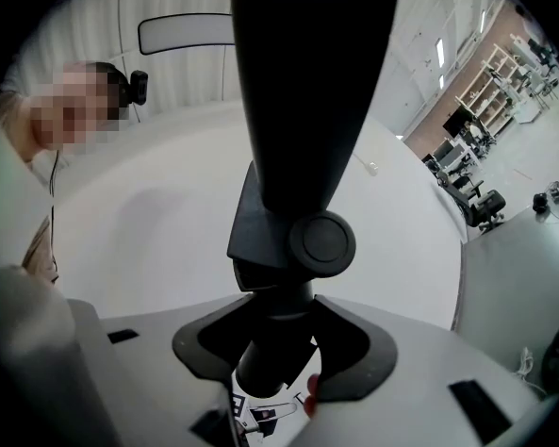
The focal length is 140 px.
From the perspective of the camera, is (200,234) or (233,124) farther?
(233,124)

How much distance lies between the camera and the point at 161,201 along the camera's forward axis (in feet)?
1.611

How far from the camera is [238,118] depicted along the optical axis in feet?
2.933

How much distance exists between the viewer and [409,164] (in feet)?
4.427

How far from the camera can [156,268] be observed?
0.380 metres

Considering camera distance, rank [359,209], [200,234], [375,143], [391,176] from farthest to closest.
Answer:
[375,143]
[391,176]
[359,209]
[200,234]

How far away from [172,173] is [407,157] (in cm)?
258.4

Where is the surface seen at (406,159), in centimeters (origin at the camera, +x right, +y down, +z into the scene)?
(166.7, -86.6, 140.2)

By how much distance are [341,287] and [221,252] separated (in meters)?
0.454

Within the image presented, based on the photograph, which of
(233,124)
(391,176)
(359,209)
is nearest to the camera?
(359,209)

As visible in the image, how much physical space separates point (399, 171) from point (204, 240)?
1.688 m

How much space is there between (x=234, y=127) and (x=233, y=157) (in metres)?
0.324

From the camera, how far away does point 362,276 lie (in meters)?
0.519

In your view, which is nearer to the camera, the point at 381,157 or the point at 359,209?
the point at 359,209

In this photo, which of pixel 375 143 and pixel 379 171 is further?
pixel 375 143

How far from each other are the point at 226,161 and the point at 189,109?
2.694 ft

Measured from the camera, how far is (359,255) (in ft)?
1.849

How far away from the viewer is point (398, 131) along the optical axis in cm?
397.3

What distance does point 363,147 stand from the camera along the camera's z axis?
3.635 feet

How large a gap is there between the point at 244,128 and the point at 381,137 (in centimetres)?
182.1

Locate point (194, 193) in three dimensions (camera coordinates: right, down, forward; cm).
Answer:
(-34.8, -12.4, 53.7)

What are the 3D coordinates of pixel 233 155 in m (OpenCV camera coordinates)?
(-0.240, -0.354, 0.686)

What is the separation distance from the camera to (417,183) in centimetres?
113.5
